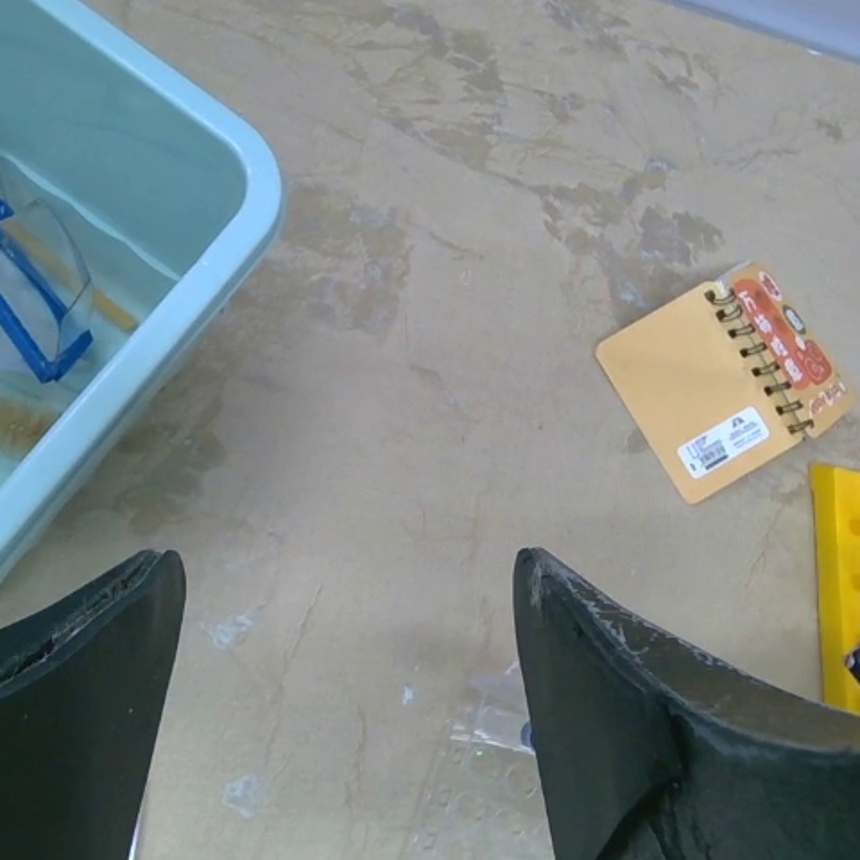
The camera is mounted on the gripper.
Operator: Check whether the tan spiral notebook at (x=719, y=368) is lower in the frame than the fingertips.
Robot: No.
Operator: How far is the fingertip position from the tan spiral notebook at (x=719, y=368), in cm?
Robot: 35.1 centimeters.
